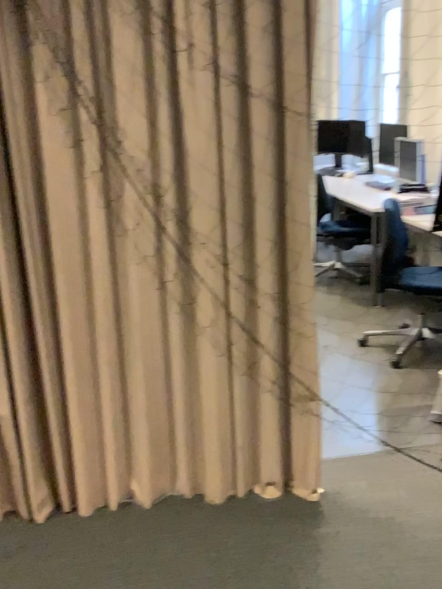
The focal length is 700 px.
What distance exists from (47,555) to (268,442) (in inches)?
34.8

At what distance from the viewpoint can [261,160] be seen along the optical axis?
2507mm

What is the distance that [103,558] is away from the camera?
2.45 metres

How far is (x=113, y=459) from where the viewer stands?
276 centimetres

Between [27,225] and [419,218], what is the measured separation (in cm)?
280

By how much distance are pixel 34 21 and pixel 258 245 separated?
1068mm

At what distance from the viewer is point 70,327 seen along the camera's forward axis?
8.43ft

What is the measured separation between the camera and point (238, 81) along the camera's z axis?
2429 mm

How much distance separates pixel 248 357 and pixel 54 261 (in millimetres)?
803

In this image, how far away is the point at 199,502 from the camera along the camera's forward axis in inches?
109

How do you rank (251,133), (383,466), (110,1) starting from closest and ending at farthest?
(110,1) → (251,133) → (383,466)

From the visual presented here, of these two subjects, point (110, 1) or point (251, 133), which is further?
point (251, 133)

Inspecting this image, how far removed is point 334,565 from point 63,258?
1399 mm

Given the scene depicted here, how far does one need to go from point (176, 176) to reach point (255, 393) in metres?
0.89

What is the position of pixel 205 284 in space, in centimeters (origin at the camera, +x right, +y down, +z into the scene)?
(-6, -4, 259)

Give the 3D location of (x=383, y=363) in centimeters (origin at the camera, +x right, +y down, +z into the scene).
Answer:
(93, 40, 399)

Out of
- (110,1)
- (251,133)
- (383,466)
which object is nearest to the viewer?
(110,1)

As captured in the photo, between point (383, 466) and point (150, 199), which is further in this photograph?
point (383, 466)

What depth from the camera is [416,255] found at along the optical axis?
4.30m

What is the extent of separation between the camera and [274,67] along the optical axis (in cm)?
242

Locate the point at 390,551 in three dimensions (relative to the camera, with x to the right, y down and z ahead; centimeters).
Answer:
(58, 88, 239)

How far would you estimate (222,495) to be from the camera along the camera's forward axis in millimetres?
2774
